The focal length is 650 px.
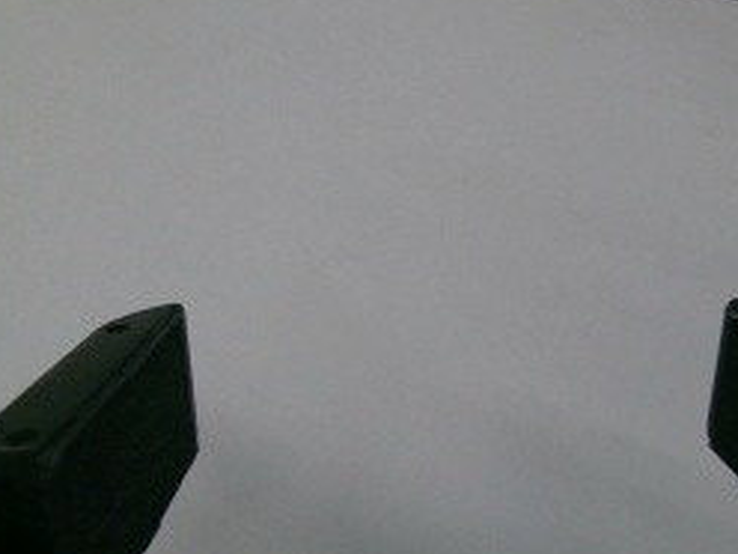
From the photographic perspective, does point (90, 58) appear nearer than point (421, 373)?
No

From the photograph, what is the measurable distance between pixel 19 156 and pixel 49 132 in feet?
0.050

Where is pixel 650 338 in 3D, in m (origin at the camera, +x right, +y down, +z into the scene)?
(0.083, 0.018, 0.187)

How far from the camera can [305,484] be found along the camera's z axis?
0.143 metres

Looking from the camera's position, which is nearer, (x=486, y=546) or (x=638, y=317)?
(x=486, y=546)

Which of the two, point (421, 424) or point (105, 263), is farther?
point (105, 263)

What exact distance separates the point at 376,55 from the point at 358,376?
0.176m

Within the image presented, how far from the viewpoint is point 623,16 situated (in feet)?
1.192

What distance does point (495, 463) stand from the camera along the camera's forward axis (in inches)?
5.98

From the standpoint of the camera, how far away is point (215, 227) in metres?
0.198

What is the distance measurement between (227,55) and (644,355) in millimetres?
202

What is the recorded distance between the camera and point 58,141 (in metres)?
0.220

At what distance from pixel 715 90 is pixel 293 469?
28.4cm

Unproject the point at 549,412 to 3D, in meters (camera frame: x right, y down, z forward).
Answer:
(0.047, 0.035, 0.164)

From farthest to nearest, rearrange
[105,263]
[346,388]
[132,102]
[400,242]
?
[132,102]
[400,242]
[105,263]
[346,388]

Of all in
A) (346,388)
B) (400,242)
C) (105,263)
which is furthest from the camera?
(400,242)

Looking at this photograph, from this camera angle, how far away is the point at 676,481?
154 millimetres

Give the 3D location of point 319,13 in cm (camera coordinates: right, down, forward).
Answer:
(-2.3, -12.6, 31.3)

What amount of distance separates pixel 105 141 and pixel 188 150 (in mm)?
27

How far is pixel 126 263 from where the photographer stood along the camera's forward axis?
0.184 m

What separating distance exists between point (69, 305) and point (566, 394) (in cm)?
13.2

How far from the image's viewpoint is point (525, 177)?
0.237m

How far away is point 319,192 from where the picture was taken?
0.217 metres
